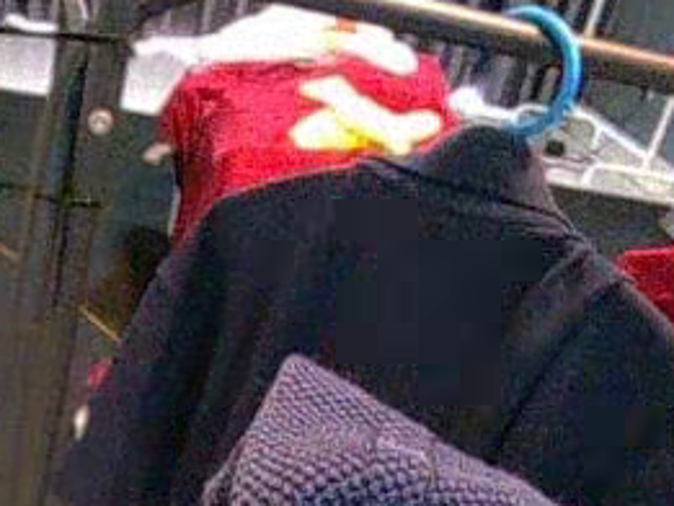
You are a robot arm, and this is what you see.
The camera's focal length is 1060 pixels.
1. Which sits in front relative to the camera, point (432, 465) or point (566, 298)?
point (432, 465)
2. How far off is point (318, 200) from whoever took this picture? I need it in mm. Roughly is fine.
569
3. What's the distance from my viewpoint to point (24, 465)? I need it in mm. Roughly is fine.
529
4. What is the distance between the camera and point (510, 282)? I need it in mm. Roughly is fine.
515
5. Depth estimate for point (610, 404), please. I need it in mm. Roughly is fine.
495
